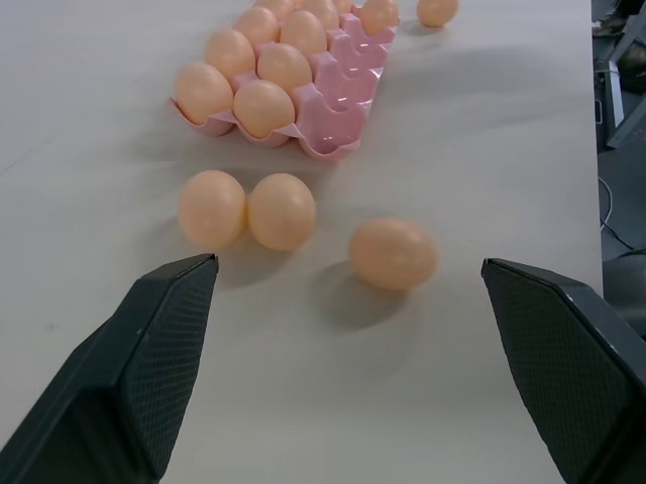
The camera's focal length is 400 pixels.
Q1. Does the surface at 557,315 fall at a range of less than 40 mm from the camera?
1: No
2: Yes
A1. 1

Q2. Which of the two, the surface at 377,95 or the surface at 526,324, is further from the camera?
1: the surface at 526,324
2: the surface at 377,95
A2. 2

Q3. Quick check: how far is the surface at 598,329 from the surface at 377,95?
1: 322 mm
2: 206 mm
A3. 1

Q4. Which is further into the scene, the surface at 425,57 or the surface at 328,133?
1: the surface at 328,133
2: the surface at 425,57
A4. 2

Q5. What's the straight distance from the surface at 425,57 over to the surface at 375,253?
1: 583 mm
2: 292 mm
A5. 2

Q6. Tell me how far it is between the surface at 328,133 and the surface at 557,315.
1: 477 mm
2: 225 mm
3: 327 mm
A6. 2

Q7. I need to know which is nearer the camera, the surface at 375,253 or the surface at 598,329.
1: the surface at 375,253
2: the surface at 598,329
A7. 2

